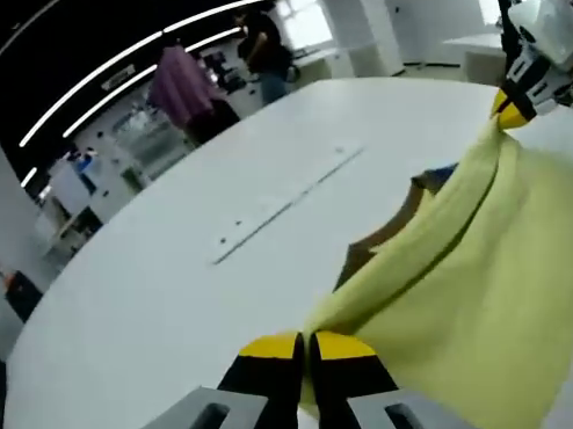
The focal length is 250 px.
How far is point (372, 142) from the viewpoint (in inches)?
14.54

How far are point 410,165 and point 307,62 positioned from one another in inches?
103.66

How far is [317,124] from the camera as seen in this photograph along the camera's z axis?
1.692ft

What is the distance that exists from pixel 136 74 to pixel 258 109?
467.7 cm

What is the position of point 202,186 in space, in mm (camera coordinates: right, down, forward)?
(-178, -61, 500)

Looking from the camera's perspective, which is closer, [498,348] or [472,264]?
[498,348]

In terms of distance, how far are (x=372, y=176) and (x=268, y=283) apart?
0.607 ft

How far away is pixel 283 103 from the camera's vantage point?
801 mm

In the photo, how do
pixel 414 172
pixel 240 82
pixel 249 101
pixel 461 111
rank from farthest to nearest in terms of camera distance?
pixel 240 82 > pixel 249 101 > pixel 461 111 > pixel 414 172

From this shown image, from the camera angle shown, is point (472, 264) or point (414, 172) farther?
point (414, 172)

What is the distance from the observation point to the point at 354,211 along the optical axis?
0.870 ft

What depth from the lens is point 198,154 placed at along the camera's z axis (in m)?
0.711

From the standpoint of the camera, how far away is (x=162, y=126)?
5.849 feet

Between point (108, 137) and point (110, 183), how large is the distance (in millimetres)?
4359

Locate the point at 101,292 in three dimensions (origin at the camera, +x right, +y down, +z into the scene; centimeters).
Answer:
(-36.3, 14.3, 35.9)

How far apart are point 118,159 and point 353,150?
2.063 meters

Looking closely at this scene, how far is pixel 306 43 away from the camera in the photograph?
436.1cm

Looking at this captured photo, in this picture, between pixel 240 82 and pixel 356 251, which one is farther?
pixel 240 82

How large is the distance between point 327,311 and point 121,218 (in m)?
0.717

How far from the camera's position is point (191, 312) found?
24.3cm

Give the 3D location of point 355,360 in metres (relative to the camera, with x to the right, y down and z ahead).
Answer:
(0.026, 0.056, 0.080)

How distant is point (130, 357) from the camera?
0.219 m

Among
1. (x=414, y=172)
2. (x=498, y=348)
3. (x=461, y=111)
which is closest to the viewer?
(x=498, y=348)
